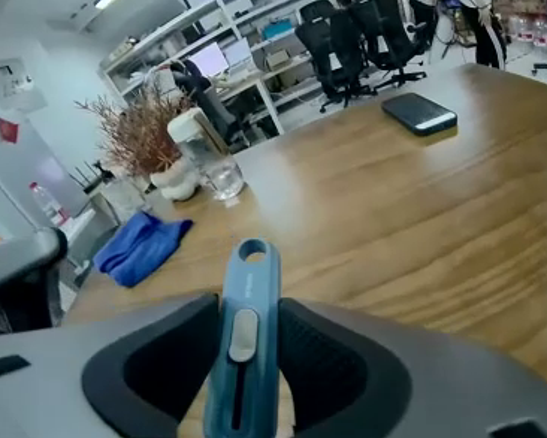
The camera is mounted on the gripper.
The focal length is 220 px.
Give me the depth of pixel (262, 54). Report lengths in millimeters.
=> Maybe 2489 mm.
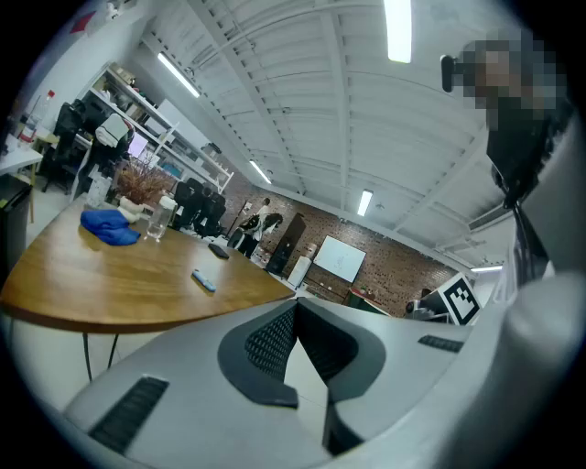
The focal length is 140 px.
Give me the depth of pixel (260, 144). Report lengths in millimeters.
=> Maybe 3178 mm.
